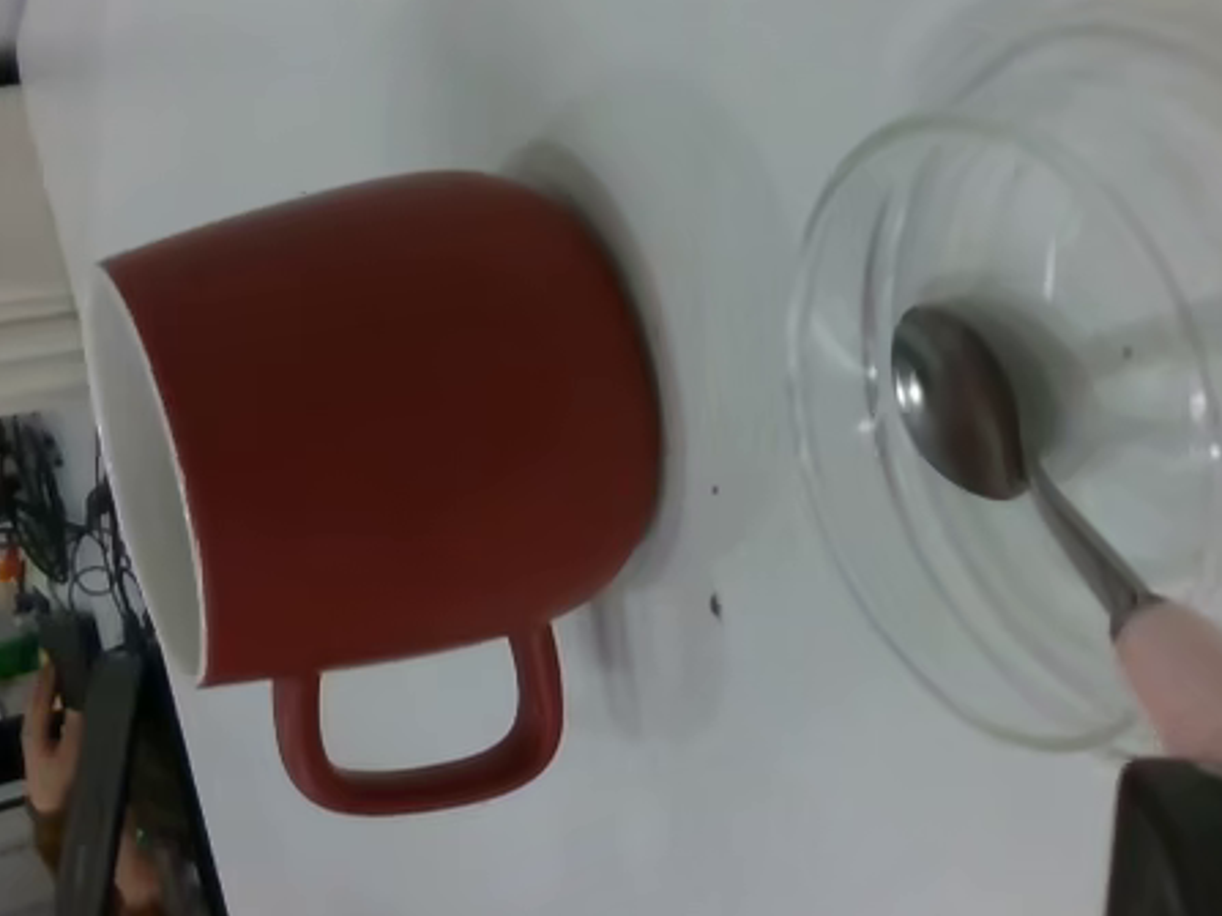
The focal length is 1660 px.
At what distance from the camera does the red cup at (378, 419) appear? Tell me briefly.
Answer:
The camera is 281 millimeters from the red cup at (378, 419).
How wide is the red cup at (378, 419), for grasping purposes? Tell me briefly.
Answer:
roughly 110 millimeters
